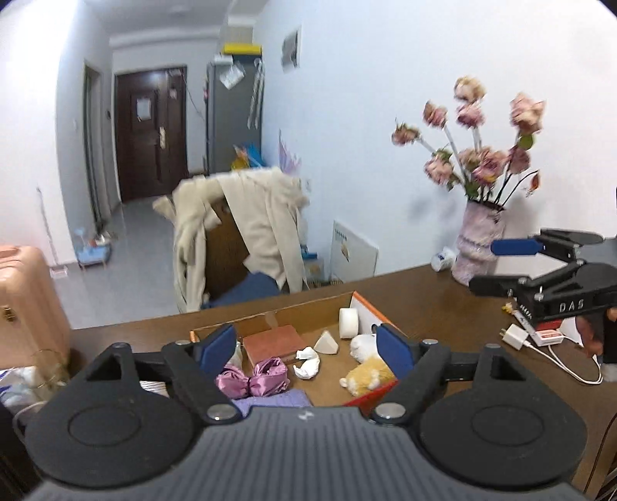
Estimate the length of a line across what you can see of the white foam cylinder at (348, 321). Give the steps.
Physical size ≈ 5.8 cm
Endpoints: (348, 308), (348, 339)
Size in the image = 339 - 308 = 31 px
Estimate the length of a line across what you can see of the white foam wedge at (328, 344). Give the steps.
Physical size ≈ 4.2 cm
Endpoints: (318, 338), (337, 351)
Size in the image = sqrt((337 - 318)^2 + (351 - 338)^2) = 23 px
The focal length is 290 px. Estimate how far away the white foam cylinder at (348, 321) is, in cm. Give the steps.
Distance from the camera = focal length * physical size / size in the image = 290 * 5.8 / 31 = 54.3 cm
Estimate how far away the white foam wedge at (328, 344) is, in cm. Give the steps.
Distance from the camera = focal length * physical size / size in the image = 290 * 4.2 / 23 = 53.0 cm
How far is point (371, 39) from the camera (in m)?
1.005
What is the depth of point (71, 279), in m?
1.891
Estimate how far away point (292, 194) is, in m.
1.093
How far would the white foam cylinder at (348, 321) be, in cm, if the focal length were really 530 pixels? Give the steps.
Distance from the camera = focal length * physical size / size in the image = 530 * 5.8 / 31 = 99.2 cm
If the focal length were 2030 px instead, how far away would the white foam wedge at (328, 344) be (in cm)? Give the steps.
Distance from the camera = focal length * physical size / size in the image = 2030 * 4.2 / 23 = 370.7 cm
